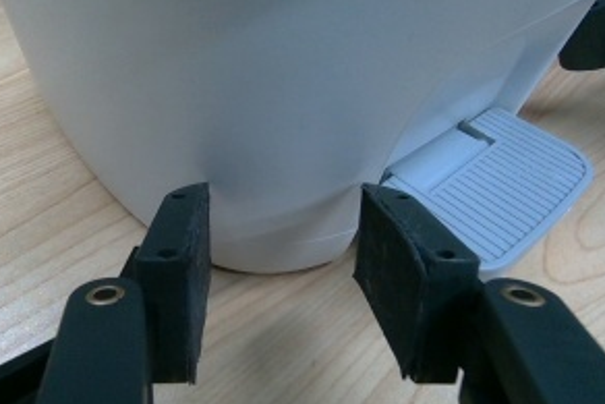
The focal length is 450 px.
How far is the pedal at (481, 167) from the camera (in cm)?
16.6
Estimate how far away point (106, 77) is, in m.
0.13
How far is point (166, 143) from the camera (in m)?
0.14
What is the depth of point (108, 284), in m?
0.07
